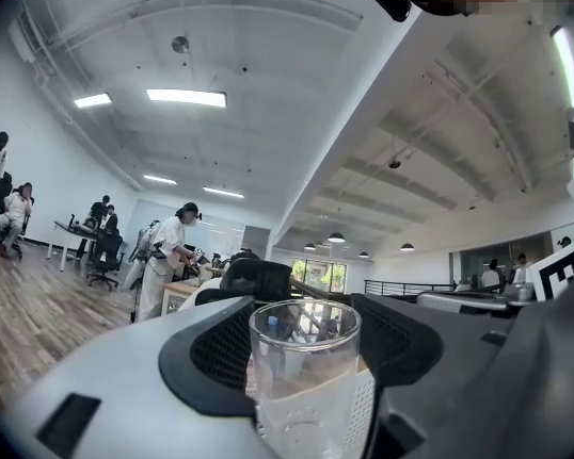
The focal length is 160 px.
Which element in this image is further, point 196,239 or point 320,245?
point 320,245

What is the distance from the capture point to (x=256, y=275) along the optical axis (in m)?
0.670

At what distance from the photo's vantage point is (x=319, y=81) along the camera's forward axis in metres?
1.765

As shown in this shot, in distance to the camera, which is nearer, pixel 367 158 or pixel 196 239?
pixel 367 158

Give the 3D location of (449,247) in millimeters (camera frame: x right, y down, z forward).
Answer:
(5652, 750, 4069)

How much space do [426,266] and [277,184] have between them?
621.5 centimetres

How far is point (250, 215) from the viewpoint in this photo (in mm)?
5498

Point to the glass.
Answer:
(305, 381)

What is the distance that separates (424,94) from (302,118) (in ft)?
6.741

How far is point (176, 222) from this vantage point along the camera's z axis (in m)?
1.597

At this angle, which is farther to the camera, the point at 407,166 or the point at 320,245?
the point at 320,245

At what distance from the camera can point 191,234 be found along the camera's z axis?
5.025 m

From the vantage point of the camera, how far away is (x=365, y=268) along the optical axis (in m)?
6.664

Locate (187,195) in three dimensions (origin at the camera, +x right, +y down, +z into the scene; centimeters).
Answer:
(-352.3, -115.0, 518.0)

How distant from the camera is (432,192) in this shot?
12.346ft

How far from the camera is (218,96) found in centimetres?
146.0

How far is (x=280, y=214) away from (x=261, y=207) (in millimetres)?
690

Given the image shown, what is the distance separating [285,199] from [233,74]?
4.290 meters
